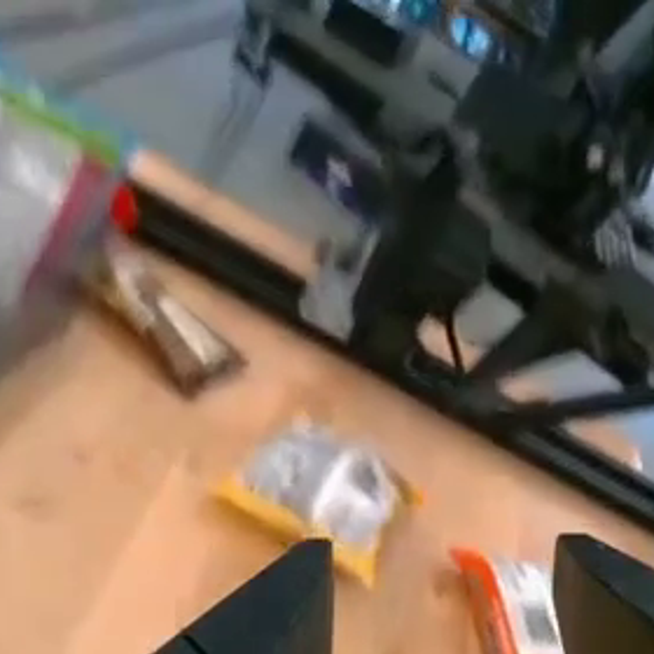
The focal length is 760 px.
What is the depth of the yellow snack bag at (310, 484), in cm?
50.5
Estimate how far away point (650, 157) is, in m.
0.333
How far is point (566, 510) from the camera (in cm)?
72.6
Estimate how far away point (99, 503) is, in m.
0.450
